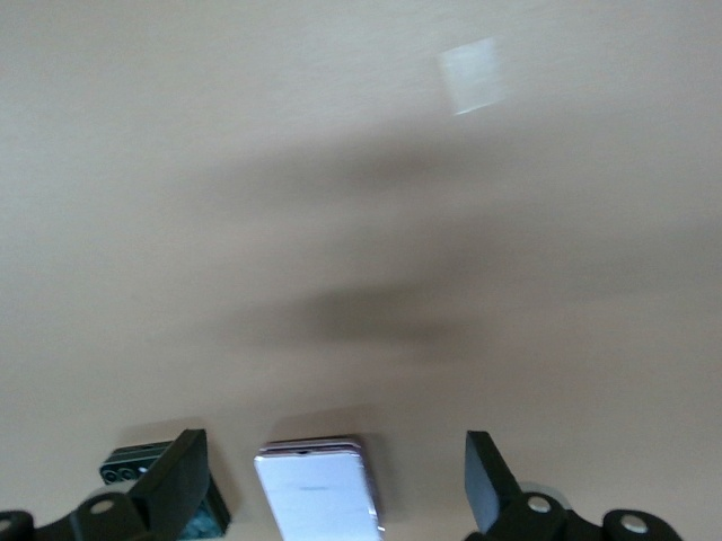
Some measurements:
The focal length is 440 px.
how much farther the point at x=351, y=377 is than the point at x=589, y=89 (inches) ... 2.9
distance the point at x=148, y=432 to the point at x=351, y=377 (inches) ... 6.3
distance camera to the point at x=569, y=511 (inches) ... 4.1
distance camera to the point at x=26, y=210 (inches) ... 10.2
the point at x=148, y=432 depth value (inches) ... 12.5
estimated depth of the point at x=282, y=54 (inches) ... 8.5
